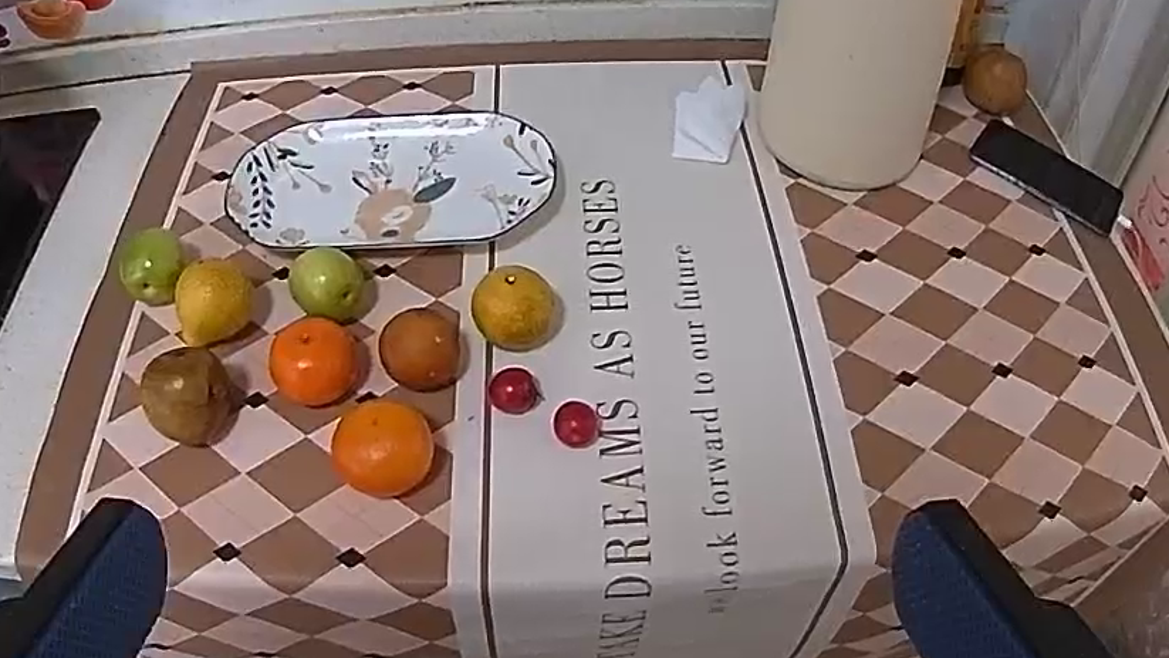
For grasp planning, which is the physically smaller object: the patterned oval plate near (x=357, y=184) or the brown fruit near (x=182, y=390)?
a) the patterned oval plate
b) the brown fruit
b

In which direction, left or right, would the brown fruit near (x=182, y=390) need to slide to be horizontally centred in this wrist-camera image?
a) right
b) left
a

Compared to the brown fruit near (x=182, y=390), which way vertically is the patterned oval plate near (x=357, y=184) in the image, down or up?
a) down
b) up
b

